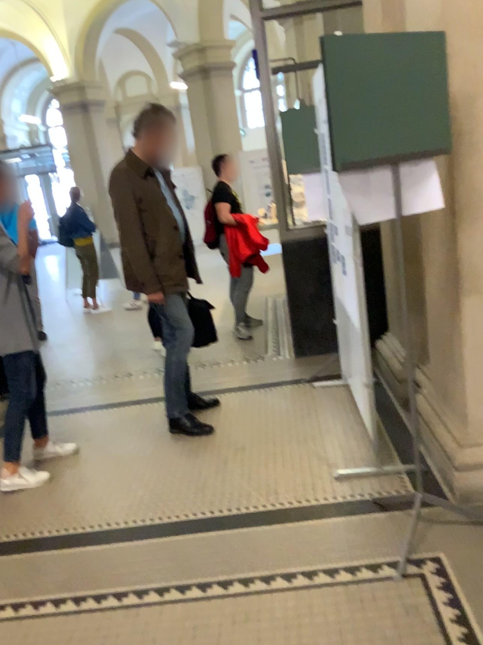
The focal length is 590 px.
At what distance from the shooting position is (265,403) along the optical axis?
395cm

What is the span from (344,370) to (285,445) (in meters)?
0.53

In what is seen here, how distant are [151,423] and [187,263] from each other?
1075 mm

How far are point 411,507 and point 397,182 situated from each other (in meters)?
1.31

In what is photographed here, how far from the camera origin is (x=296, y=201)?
157 inches

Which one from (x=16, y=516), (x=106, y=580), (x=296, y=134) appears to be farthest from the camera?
(x=296, y=134)

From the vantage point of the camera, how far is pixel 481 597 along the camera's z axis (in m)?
1.93

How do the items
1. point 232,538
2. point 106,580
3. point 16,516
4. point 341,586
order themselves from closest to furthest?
point 341,586 < point 106,580 < point 232,538 < point 16,516

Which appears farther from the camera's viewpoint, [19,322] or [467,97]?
[19,322]

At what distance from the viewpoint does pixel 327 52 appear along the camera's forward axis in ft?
6.14

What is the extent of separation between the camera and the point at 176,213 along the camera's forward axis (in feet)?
11.9

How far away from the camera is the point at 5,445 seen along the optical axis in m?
3.19

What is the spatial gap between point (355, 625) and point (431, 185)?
152cm

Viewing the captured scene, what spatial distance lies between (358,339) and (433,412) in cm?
54

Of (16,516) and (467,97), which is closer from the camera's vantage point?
(467,97)

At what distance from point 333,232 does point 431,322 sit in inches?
27.6

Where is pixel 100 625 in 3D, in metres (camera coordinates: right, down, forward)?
(-0.49, 1.06, 2.07)

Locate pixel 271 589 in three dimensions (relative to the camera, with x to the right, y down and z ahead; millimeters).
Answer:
(109, 961, 2121)

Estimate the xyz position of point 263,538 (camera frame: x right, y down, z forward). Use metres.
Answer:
(0.09, 0.90, 2.45)

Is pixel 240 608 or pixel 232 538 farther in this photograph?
pixel 232 538

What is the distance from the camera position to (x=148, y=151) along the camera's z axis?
3.46 m

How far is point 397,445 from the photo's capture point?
3.05 meters

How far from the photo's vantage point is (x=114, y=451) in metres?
3.51
